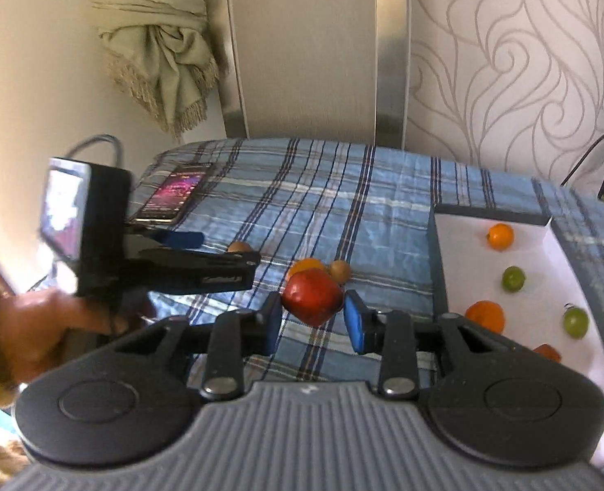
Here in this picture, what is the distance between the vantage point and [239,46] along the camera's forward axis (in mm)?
508

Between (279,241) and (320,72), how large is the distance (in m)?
0.352

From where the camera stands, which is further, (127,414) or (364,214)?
(364,214)

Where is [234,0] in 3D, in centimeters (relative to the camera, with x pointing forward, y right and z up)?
(44.0, -13.8, 47.1)

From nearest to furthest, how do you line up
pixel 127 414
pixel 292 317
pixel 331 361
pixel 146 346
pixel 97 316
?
1. pixel 127 414
2. pixel 146 346
3. pixel 97 316
4. pixel 331 361
5. pixel 292 317

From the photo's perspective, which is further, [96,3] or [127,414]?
[96,3]

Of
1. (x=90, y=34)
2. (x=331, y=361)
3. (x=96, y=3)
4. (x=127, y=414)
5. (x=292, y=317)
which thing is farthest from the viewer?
(x=90, y=34)

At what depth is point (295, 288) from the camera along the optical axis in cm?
13.3

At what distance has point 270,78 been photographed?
0.540 m

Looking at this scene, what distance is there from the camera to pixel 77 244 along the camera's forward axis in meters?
0.131

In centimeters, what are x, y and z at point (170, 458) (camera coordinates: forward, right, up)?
(3.7, -2.1, -3.5)

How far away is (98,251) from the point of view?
0.142 metres

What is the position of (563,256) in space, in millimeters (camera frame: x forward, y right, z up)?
(253, 299, -20)

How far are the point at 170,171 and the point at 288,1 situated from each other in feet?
1.259

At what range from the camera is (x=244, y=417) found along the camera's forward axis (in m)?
0.049

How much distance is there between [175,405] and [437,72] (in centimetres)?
60.8

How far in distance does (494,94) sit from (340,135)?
12.85 inches

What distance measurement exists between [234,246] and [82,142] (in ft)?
1.369

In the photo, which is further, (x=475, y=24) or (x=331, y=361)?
(x=475, y=24)

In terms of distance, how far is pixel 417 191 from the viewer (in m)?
0.411

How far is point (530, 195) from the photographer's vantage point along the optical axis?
0.377m

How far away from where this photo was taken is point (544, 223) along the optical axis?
0.293m

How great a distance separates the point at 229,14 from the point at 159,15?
14.4cm
